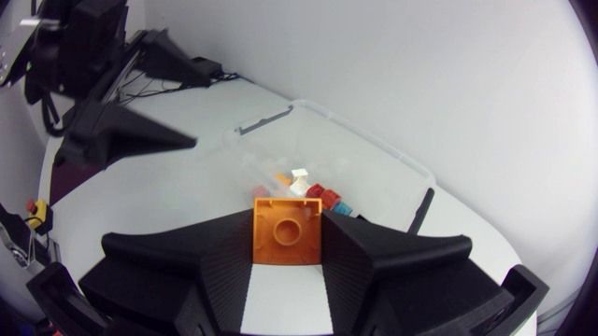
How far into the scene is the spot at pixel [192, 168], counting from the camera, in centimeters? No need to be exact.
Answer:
48
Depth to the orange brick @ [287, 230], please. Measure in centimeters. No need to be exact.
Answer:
9
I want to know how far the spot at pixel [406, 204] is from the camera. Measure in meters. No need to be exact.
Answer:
0.31
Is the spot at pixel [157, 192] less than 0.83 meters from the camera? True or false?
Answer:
True.
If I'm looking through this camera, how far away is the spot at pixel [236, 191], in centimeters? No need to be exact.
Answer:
44
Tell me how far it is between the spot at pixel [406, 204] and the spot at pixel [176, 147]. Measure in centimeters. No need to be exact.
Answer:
34
